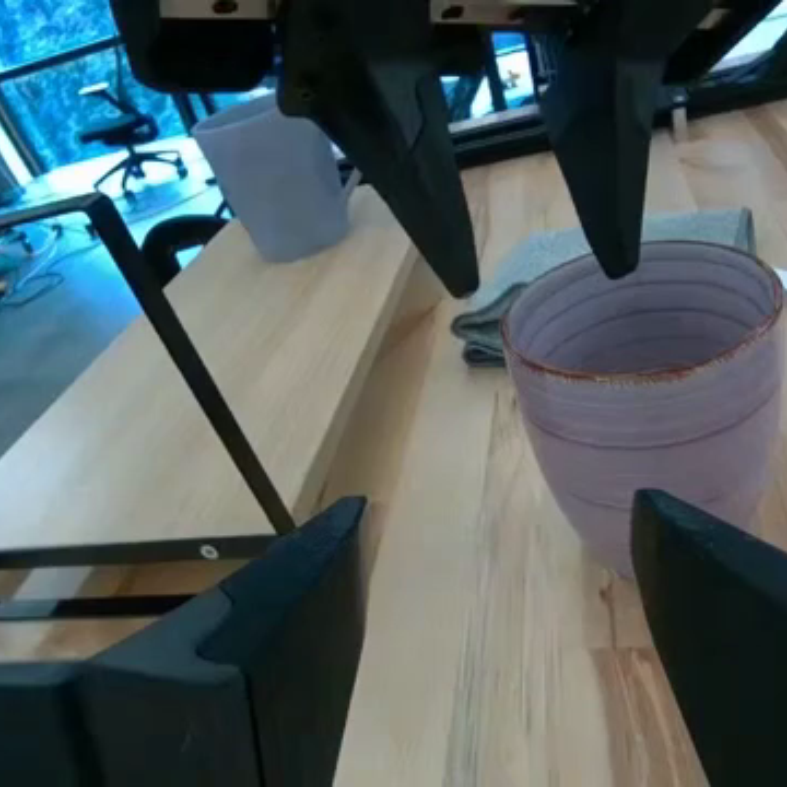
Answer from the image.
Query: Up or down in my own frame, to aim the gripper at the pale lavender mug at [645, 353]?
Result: down
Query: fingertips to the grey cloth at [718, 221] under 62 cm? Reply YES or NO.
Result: YES
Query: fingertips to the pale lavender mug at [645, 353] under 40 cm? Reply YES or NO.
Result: YES
